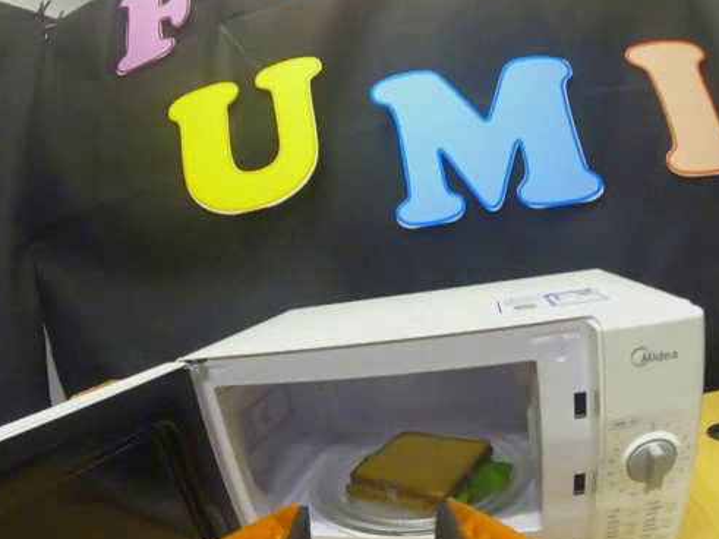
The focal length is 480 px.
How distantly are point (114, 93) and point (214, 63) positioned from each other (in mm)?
280

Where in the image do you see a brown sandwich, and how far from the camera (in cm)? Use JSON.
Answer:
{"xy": [423, 467], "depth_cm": 40.8}

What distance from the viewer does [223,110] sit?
0.878 m

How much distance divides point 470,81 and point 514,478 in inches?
27.15

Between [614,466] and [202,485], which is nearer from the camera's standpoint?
[614,466]

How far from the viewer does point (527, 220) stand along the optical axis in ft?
2.360

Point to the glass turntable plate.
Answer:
[377,508]

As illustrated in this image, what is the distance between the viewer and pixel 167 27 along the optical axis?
934 millimetres

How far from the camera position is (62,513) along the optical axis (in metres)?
0.219

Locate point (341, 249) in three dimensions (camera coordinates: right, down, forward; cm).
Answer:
(-3.0, -3.9, 80.8)

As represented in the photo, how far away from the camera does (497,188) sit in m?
0.733

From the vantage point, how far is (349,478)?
0.446 meters

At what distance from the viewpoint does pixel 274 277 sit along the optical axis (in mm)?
844

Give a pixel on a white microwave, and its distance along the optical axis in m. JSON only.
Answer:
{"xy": [596, 362], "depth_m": 0.269}

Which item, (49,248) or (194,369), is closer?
(194,369)

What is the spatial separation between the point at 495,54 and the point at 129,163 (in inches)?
30.23

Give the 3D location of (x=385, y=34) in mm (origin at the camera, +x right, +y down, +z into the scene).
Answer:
(43, -500, 787)

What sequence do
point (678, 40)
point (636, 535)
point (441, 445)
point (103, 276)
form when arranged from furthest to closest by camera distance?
point (103, 276)
point (678, 40)
point (441, 445)
point (636, 535)

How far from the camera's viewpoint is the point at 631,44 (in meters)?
0.660

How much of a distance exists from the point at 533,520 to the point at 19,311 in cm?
113.7
